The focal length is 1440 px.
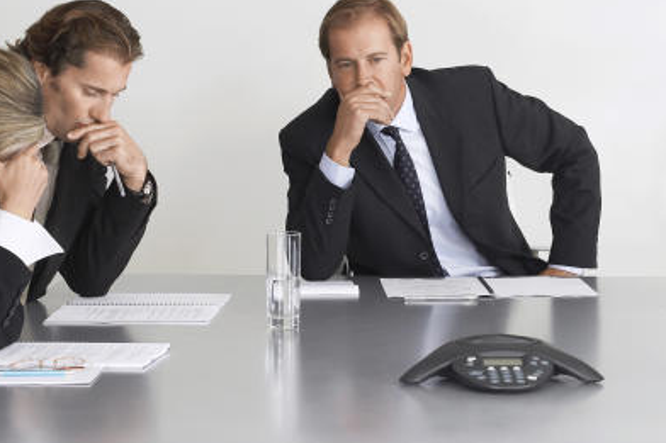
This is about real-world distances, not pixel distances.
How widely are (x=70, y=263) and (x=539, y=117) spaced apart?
4.11 feet

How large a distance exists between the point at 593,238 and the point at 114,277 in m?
1.22

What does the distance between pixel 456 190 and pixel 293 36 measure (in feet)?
3.52

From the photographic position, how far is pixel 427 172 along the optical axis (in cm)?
343

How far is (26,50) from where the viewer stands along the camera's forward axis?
3018mm

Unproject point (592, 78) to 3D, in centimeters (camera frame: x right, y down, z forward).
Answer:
(76, -42, 417)

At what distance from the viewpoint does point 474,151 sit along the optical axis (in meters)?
3.41

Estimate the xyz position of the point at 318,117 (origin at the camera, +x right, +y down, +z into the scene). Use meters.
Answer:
(-0.03, -0.24, 3.35)

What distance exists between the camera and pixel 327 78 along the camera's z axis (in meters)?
4.24

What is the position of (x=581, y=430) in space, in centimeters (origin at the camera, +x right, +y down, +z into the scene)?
(27, 23, 156)

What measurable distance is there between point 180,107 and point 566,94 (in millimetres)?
1131

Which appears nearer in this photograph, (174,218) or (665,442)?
(665,442)

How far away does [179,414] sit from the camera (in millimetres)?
1668

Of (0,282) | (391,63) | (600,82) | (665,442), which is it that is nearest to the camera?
(665,442)

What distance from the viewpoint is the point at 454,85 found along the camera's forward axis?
3.48 metres

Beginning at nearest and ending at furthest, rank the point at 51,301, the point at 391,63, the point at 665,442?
the point at 665,442
the point at 51,301
the point at 391,63

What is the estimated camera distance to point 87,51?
2882 millimetres

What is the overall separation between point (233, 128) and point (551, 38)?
0.97 meters

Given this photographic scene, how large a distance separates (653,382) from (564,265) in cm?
161

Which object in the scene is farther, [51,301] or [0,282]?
[51,301]

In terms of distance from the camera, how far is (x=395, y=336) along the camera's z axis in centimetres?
223

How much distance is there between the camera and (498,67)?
4199 millimetres

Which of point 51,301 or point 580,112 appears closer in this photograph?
point 51,301
